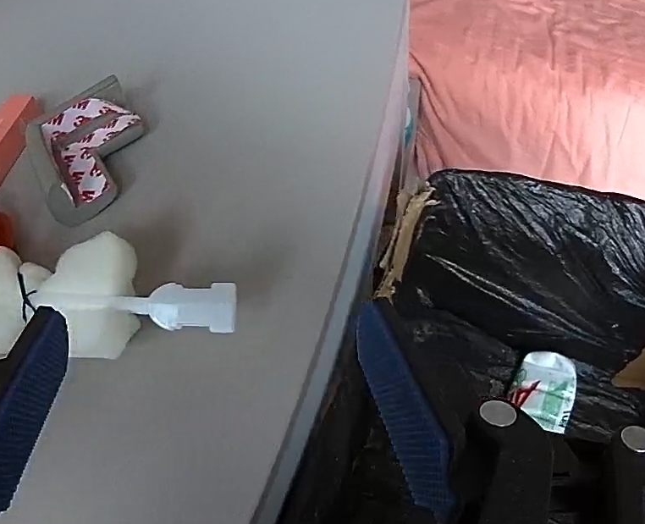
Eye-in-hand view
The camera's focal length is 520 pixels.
| distant one of the bed at pixel [636, 52], the white-green packet at pixel [543, 390] | The bed. |
| estimated 3D distance, the black-lined bin at pixel [594, 289] to the white-green packet at pixel [543, 390] | 109 millimeters. |
| pixel [49, 77] / the bed at pixel [636, 52] distance | 878 millimeters. |
| pixel [49, 77] camera distance | 299 millimeters. |
